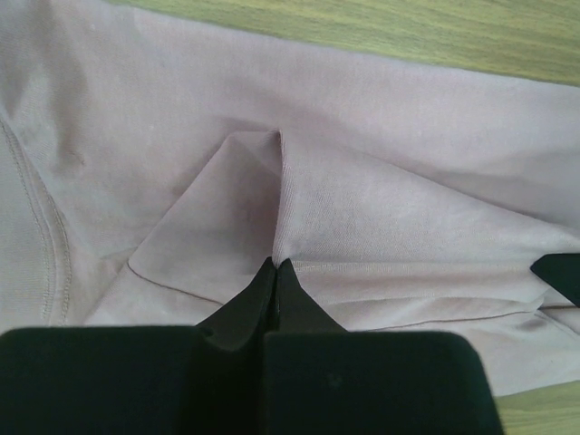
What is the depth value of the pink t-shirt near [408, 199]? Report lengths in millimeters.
172 millimeters
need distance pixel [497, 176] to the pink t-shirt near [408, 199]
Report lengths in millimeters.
73 millimeters
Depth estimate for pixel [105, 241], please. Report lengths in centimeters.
16.3 centimeters
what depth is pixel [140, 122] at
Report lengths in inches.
5.9 inches
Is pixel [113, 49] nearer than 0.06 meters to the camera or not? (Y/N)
N
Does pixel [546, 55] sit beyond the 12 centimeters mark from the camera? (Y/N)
Y
